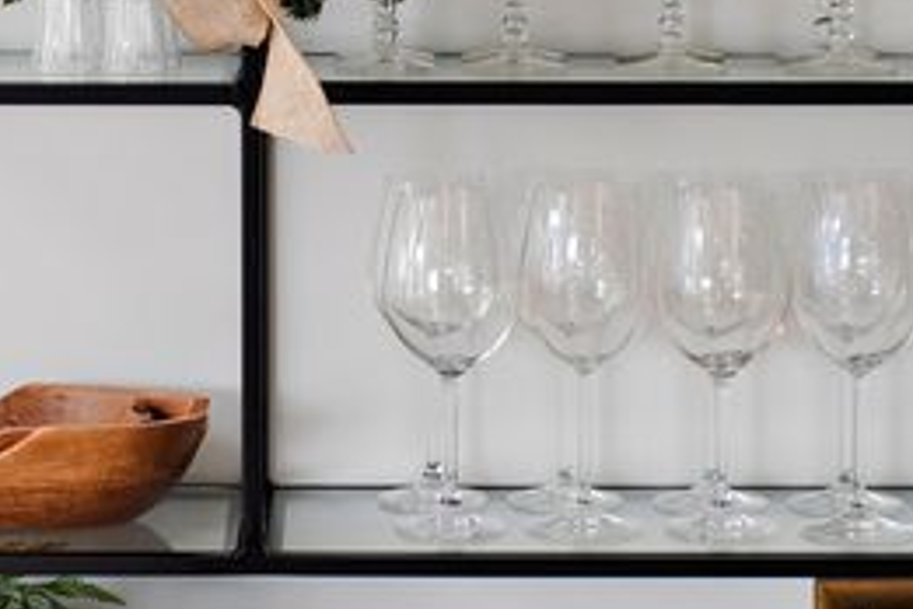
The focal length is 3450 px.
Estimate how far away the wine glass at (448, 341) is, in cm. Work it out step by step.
Opposite edges: (441, 181), (441, 538)
Real size ≈ 24.9 cm
Size in the image = 538 − 181 = 357 px
Distance = focal length × real size / size in the image = 3450 × 24.9 / 357 = 240.6 cm
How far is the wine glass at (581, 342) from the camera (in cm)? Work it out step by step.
Opposite edges: (576, 182), (576, 541)
Real size ≈ 25.2 cm
Size in the image = 541 − 182 = 359 px
Distance = focal length × real size / size in the image = 3450 × 25.2 / 359 = 242.2 cm
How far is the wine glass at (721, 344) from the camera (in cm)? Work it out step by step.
Opposite edges: (721, 181), (721, 538)
Real size ≈ 25.0 cm
Size in the image = 538 − 181 = 357 px
Distance = focal length × real size / size in the image = 3450 × 25.0 / 357 = 241.6 cm
